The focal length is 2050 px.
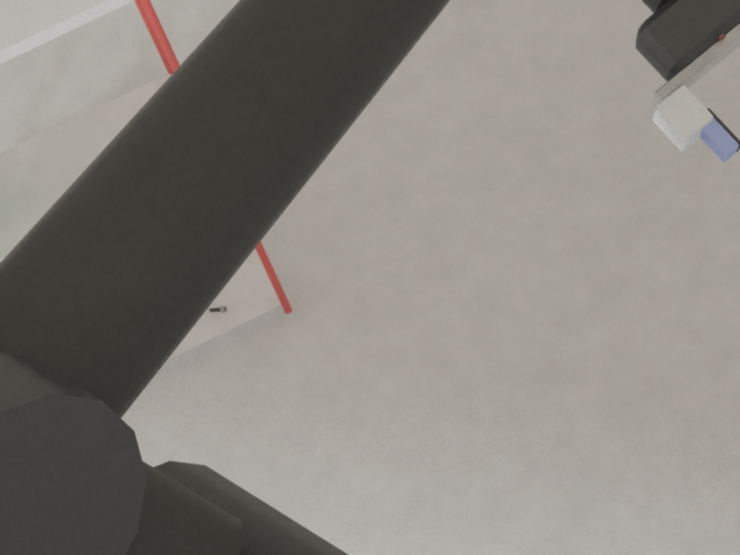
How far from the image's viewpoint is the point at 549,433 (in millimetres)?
2478

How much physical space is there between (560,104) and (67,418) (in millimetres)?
2279

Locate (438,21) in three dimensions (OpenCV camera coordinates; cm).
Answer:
(10.7, -39.8, 318.6)

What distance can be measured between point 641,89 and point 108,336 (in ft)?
7.26

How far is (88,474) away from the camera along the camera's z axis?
728 millimetres

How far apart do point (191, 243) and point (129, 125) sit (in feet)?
0.25

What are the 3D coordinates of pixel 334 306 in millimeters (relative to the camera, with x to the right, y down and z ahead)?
(-48, 39, 2770)

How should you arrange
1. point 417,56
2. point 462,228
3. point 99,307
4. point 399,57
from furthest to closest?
point 417,56 → point 462,228 → point 399,57 → point 99,307

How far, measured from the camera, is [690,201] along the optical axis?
270.6cm

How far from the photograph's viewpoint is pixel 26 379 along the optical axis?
0.71m

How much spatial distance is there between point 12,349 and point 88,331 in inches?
1.23

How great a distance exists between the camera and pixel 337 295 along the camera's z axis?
278.5cm

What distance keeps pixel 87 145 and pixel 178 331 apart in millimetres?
1941

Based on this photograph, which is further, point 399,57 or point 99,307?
point 399,57

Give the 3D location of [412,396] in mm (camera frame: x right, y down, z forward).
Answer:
(53, 151, 2598)

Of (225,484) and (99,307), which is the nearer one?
(99,307)

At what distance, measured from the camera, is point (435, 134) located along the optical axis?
2980 millimetres

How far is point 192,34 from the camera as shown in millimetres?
3376

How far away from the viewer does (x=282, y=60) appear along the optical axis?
874 mm

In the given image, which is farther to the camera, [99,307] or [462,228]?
[462,228]

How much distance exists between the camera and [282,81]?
0.87 meters

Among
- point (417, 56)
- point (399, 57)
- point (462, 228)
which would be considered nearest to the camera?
point (399, 57)

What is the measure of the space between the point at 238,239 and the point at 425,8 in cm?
17.9
